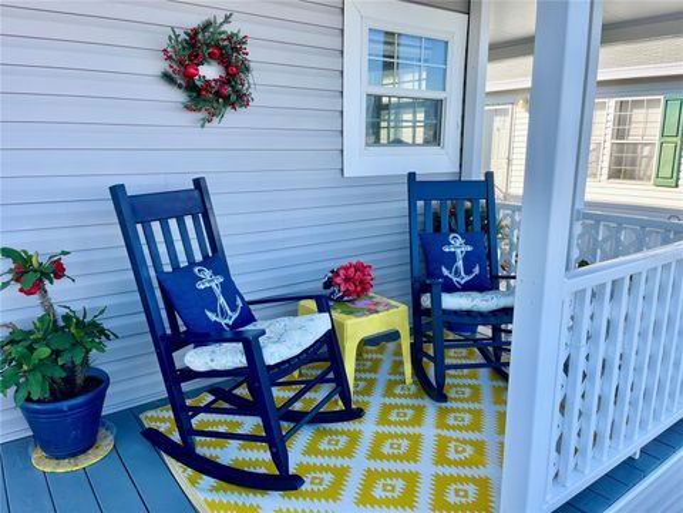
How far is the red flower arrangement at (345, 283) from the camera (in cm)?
293.0
